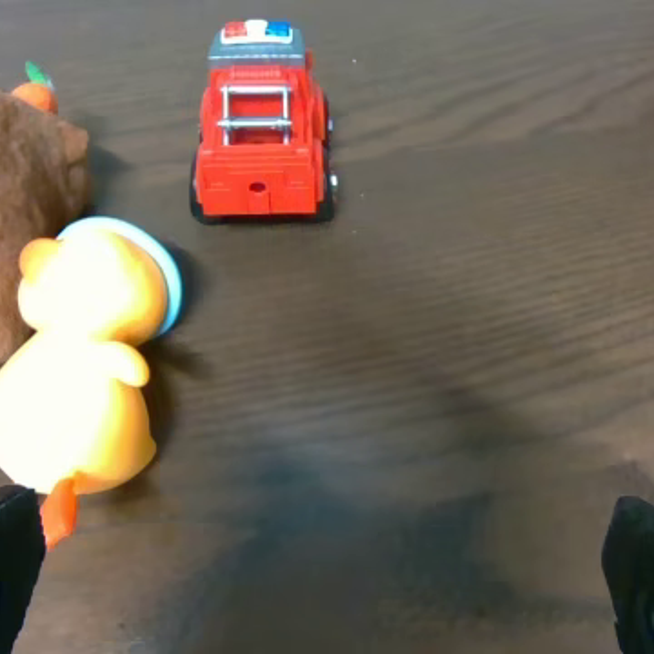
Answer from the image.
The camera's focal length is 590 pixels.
Looking from the camera, where would a wedge on the red fire truck stop it from drifting sideways into the orange duck, right or left?
=> left
If a visual-servo error is the orange duck's pixel position minus the red fire truck's, does the x part of that error point right or left?
=> left
With image rows numbered from the top starting at zero, is the row number of the orange duck smaller than that of the red fire truck?
=> no
If a horizontal line swept up the image from its bottom edge, which would it touch first, the red fire truck or the orange duck?
=> the orange duck
